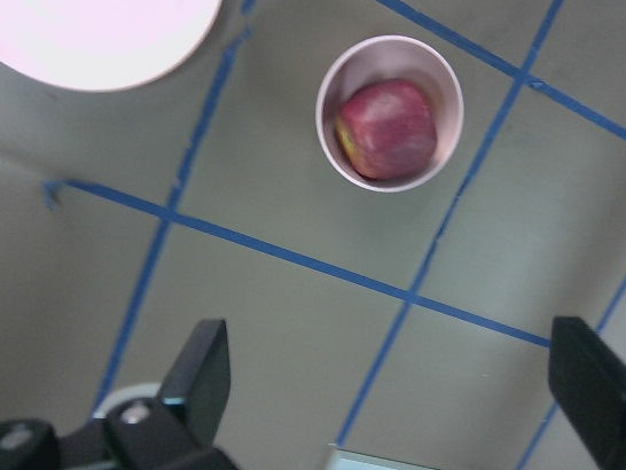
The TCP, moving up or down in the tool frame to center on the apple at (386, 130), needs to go 4.1 centimeters up.
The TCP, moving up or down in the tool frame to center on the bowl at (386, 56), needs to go 9.8 centimeters up.
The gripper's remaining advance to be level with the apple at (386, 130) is 26.9 centimeters.
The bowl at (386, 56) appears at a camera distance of 44.5 centimeters.
